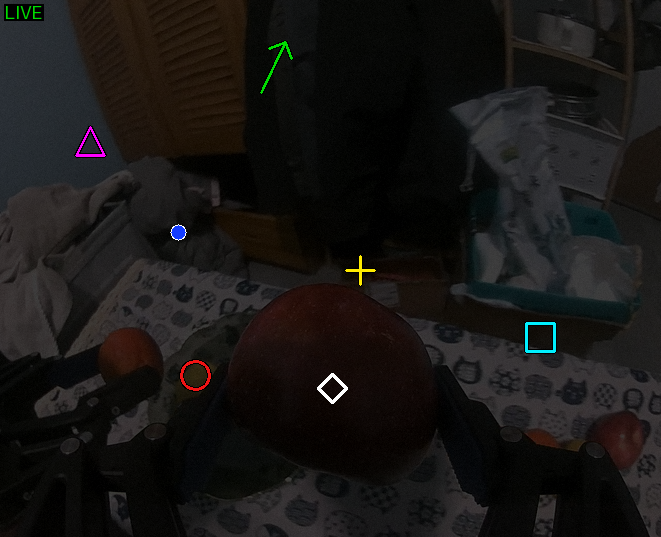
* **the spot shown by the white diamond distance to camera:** 2.9 inches
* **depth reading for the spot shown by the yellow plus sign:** 34.5 inches
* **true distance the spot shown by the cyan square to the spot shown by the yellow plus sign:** 20.1 inches
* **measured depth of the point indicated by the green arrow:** 17.6 inches
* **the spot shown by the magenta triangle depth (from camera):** 34.0 inches
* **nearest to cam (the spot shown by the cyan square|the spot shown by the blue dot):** the spot shown by the cyan square
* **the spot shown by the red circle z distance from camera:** 13.8 inches
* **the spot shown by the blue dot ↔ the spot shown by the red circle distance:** 25.8 inches
